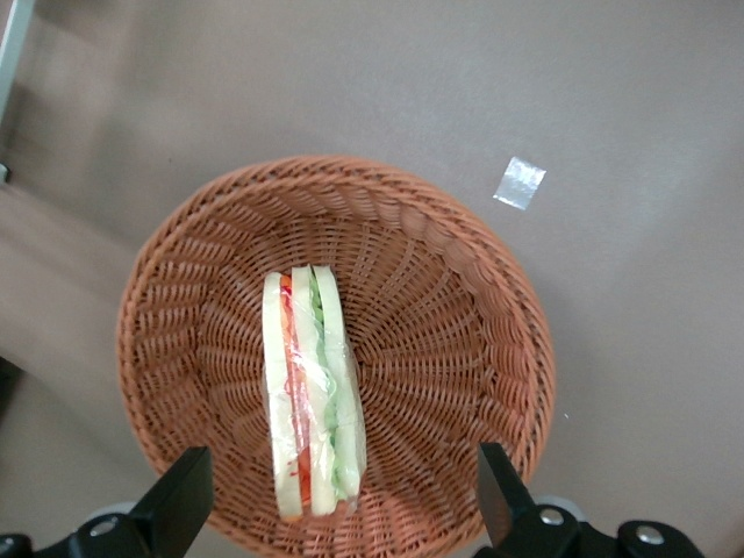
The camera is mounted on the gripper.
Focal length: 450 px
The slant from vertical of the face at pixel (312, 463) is 65 degrees.
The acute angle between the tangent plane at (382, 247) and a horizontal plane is 4 degrees.
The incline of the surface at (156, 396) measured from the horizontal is 58 degrees.
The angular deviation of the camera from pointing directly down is 13 degrees.
